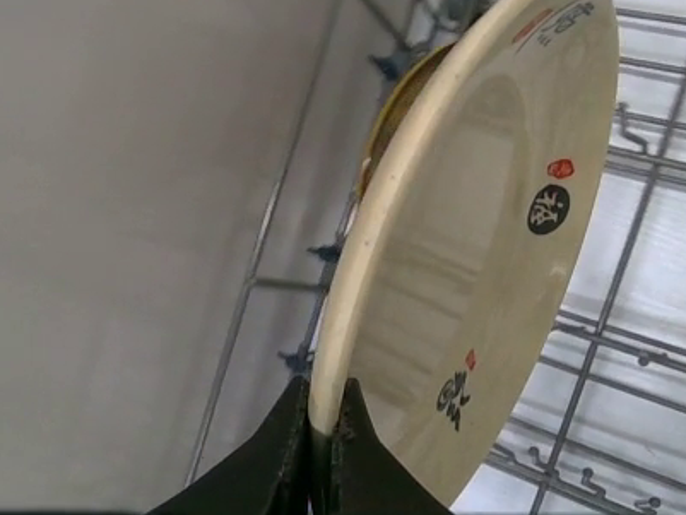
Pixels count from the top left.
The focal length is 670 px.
> How far does the spot at pixel [389, 62] lie from the point of view of this shot? Give it in cm. Reply in plain English.
About 35.3 centimeters.
> For this photo, is the spot at pixel [21, 481] or the spot at pixel [363, 370] closer to the camera? Reply in plain English.
It's the spot at pixel [363, 370].
> Estimate how far from the lens the spot at pixel [65, 437] is. Give it in cm. Reply in plain English.
I'd estimate 28.3 centimeters.
> How far is the spot at pixel [457, 98] from me, looking through this camera? Give it in cm. Reply in plain English.
Depth: 11.9 centimeters.
> Work out how far the spot at pixel [21, 481] is from the spot at pixel [601, 158]. Give it in cm. Reply in plain English.
Around 25.1 centimeters.
